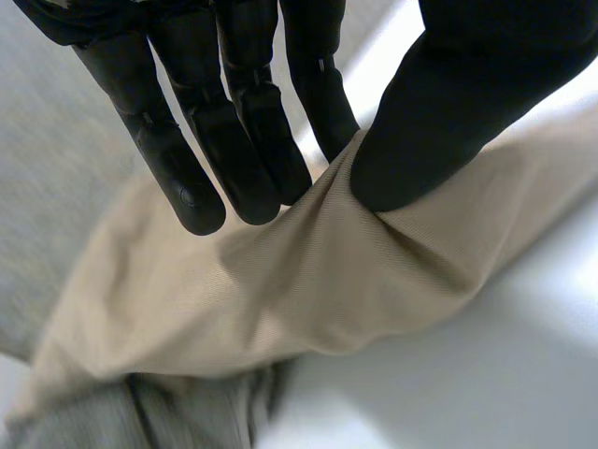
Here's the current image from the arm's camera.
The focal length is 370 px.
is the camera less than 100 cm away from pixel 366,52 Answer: Yep
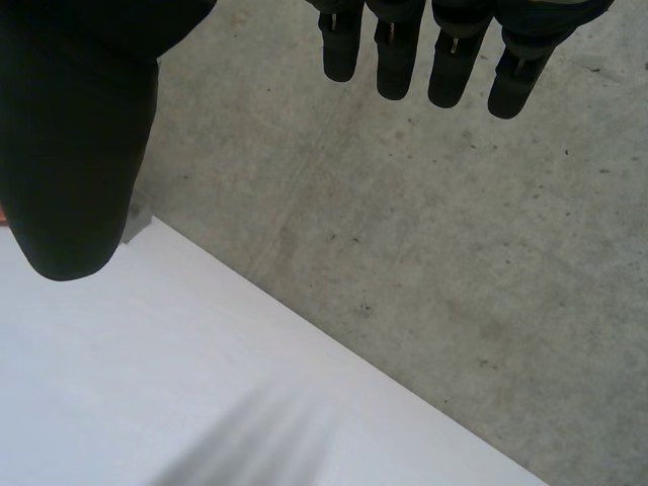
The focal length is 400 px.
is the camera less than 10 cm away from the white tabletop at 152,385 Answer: Nope
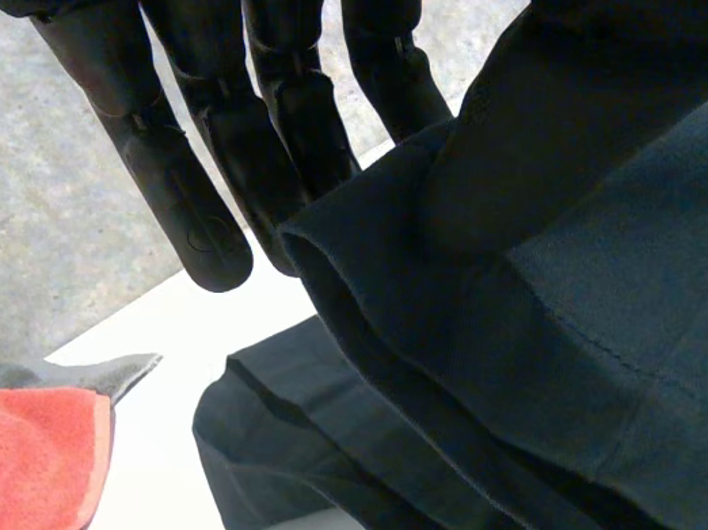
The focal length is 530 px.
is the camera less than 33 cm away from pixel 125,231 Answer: Nope
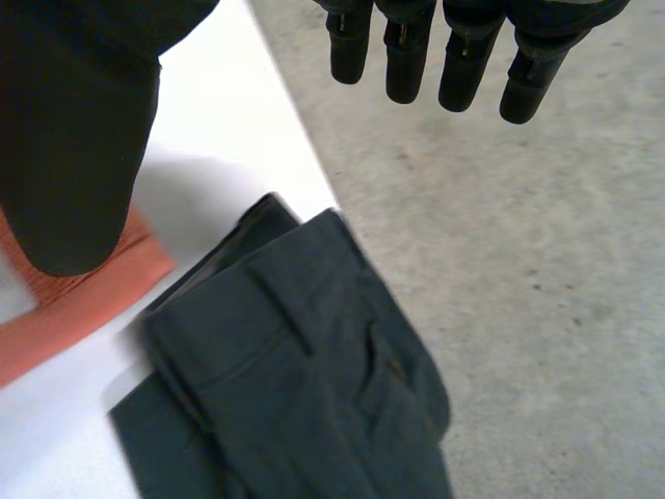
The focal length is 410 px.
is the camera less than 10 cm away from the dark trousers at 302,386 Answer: Nope
